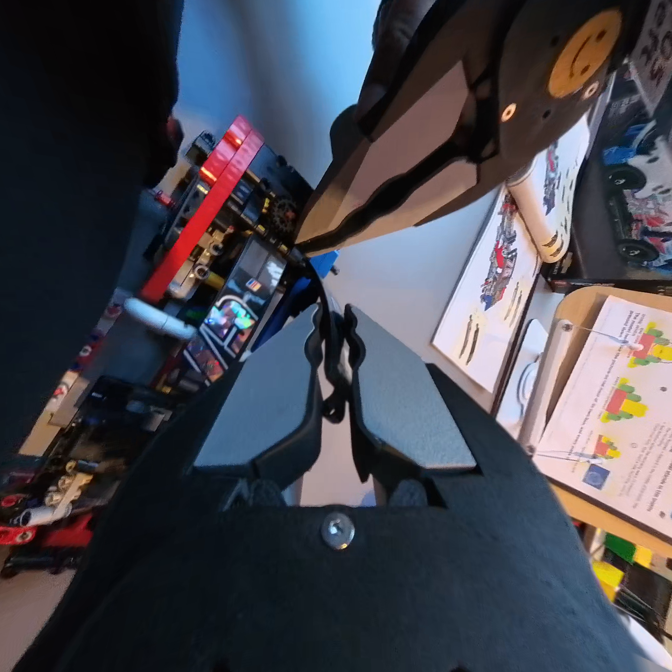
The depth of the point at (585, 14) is 0.10 m.
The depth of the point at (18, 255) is 0.08 m.
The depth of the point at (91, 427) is 0.13 m.
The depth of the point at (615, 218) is 0.49 m.
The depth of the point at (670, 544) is 0.37 m.
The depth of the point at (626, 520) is 0.39 m.
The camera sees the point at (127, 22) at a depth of 0.08 m.
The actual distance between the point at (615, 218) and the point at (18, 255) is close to 0.73 m.
